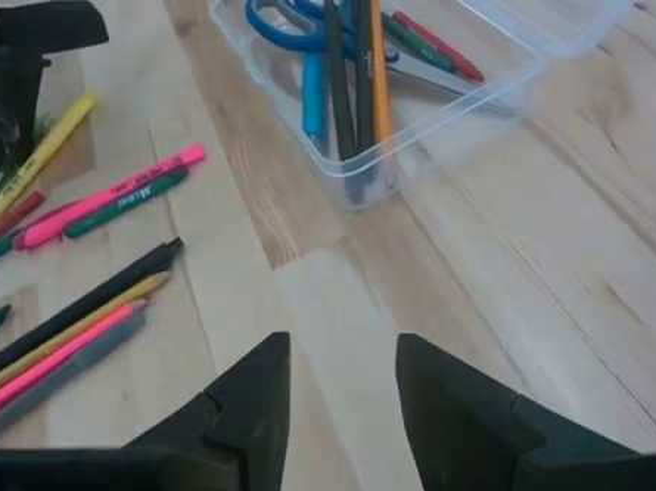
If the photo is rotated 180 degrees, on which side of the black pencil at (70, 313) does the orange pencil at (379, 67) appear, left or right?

Left.

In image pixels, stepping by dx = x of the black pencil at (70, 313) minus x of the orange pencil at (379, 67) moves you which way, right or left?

Left.

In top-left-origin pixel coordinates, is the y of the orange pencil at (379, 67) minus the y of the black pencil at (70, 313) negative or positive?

Negative.

